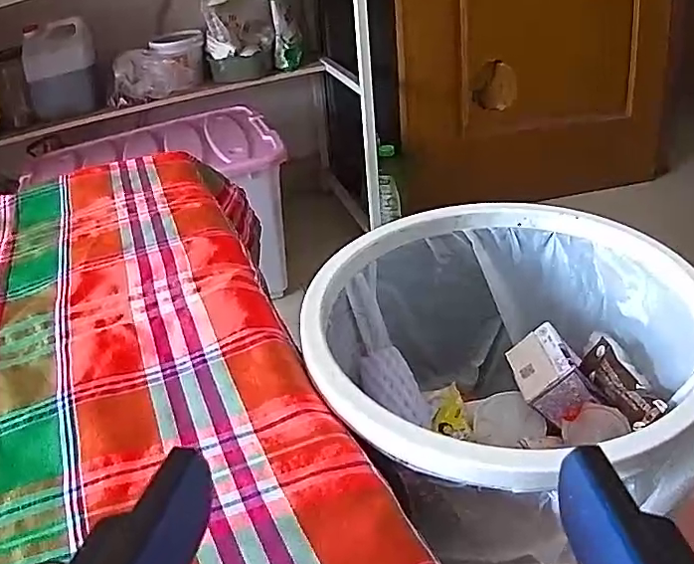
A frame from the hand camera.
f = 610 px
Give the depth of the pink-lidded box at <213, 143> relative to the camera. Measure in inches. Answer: 45.6 inches.
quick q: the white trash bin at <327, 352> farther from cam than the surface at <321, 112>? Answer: No.
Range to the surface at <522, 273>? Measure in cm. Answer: 43.4 centimetres.
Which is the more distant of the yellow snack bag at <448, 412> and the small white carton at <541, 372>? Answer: The small white carton.
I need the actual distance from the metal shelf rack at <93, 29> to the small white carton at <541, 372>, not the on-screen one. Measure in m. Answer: 1.330 metres.
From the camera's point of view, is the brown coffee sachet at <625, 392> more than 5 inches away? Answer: Yes.
